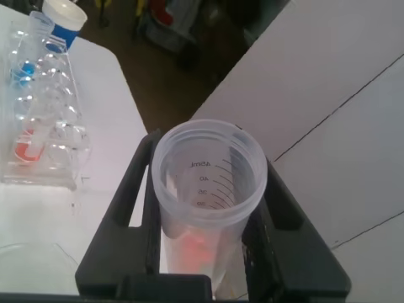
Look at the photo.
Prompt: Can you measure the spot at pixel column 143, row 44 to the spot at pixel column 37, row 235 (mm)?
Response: About 3087 mm

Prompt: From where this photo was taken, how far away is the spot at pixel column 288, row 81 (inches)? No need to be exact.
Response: About 43 in

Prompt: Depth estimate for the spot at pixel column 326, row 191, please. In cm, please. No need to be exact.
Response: About 104 cm

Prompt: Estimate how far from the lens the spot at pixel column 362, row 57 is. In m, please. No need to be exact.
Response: About 0.99 m

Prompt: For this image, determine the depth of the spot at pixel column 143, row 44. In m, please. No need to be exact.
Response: About 3.03 m

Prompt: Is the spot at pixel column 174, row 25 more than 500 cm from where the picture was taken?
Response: No

